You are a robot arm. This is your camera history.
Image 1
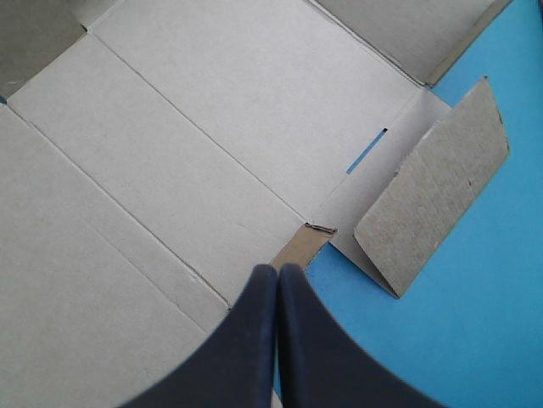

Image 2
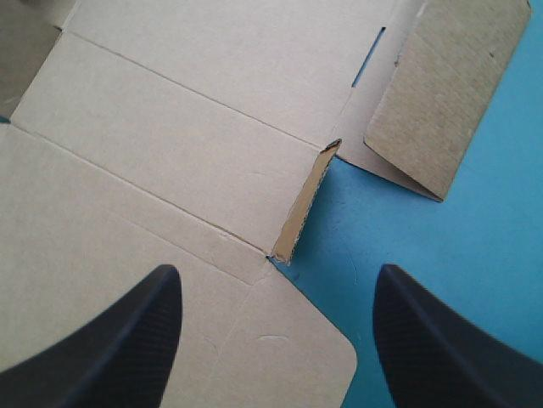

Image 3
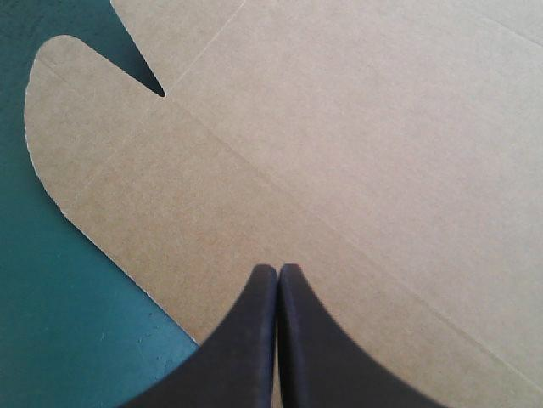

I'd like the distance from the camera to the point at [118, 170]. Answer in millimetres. 280mm
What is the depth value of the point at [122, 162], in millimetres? 282mm
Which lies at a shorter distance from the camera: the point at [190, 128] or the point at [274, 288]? the point at [274, 288]
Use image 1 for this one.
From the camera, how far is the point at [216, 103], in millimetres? 398mm
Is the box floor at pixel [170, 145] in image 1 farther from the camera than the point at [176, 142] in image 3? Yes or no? yes
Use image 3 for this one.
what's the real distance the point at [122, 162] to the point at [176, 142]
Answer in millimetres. 39mm
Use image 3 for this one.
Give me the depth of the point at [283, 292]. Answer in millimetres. 100mm
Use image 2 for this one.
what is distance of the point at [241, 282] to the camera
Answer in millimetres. 343mm
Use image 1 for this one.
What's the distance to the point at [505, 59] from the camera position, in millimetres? 429mm
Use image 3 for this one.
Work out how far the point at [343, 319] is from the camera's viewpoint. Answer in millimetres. 232mm
